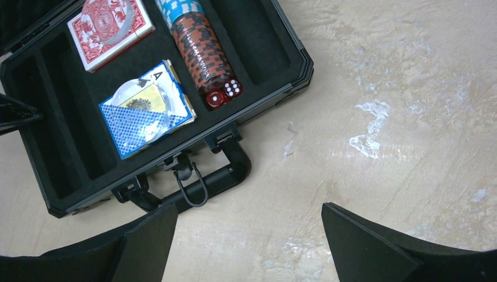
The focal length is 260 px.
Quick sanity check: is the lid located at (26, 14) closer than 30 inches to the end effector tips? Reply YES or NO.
YES
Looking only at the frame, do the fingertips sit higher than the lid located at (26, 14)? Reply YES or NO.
NO
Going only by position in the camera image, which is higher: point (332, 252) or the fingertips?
the fingertips
